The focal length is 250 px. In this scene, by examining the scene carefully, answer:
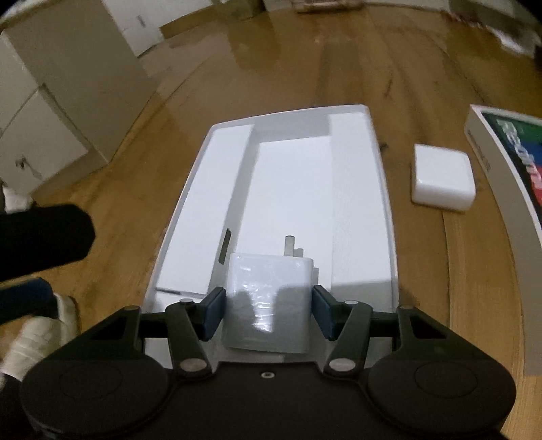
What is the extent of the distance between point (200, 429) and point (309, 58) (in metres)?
0.522

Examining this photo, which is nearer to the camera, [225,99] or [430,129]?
[430,129]

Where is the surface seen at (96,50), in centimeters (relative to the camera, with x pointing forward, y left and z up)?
(27.1, 28.1, 31.6)

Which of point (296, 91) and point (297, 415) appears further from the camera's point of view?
point (296, 91)

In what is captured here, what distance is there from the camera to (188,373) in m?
0.054

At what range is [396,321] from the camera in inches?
3.23

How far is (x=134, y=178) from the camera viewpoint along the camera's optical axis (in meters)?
0.324

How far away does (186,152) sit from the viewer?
313mm

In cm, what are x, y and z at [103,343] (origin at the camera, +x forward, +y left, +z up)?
(6.0, 4.7, -3.1)

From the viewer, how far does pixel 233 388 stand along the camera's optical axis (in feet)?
0.167

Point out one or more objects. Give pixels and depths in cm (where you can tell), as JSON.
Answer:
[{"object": "tray", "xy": [352, 202]}, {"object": "charger", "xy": [269, 304], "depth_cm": 12.7}]

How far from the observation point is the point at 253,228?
0.699ft

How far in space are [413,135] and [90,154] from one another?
47.1 cm

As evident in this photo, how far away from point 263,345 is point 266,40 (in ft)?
2.332

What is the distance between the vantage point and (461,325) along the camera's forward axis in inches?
4.84

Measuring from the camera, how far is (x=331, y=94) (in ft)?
0.963

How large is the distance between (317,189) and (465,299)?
151mm

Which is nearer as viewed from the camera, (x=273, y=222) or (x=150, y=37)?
(x=273, y=222)
